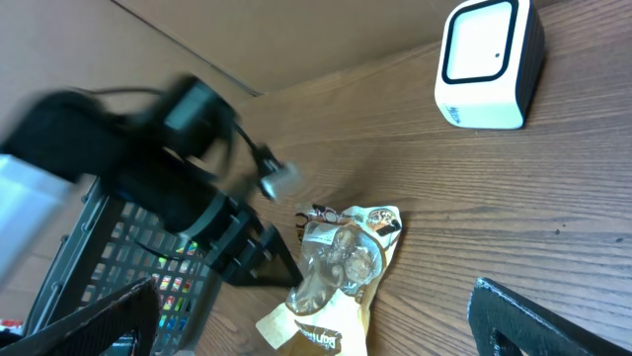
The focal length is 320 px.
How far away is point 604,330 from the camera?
0.24 metres

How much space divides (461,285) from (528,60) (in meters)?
0.24

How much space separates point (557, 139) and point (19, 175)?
460 millimetres

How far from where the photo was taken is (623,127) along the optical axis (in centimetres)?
28.2

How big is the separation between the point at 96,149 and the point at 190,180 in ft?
0.26

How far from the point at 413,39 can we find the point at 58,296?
678mm

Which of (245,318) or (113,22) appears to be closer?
(245,318)

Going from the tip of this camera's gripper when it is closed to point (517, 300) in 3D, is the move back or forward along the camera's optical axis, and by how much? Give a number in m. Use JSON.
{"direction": "back", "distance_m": 0.019}

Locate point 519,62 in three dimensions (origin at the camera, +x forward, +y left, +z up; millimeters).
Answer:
(307, -200, 110)

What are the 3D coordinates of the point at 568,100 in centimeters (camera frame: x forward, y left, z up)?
(32.3, -26.0, 7.7)

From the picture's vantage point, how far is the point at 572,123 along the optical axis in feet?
1.02

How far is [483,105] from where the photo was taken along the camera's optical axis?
33.7cm

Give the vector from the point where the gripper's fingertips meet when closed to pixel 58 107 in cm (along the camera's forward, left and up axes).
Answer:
(12.7, 17.8, 8.3)

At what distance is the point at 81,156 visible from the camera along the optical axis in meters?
0.24

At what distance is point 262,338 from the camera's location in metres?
0.52

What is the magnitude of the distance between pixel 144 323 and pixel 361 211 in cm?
36.7

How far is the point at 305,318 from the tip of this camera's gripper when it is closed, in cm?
34.6

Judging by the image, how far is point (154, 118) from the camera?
27.0cm

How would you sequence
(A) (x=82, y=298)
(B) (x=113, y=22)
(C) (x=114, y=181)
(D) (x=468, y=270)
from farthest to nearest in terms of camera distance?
(B) (x=113, y=22)
(A) (x=82, y=298)
(D) (x=468, y=270)
(C) (x=114, y=181)

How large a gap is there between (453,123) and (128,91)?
0.88 meters

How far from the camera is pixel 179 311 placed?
619 mm

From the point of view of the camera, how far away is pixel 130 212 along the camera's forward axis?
54.1 centimetres

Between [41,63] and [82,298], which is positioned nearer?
[82,298]

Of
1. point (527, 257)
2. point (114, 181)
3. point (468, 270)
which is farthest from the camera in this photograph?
point (468, 270)

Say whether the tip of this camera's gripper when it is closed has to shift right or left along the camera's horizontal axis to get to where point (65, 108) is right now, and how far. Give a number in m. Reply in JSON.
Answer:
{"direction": "left", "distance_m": 0.174}

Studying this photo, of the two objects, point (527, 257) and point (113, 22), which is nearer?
point (527, 257)

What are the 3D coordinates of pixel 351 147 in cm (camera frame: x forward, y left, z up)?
(54.3, -6.4, 4.8)
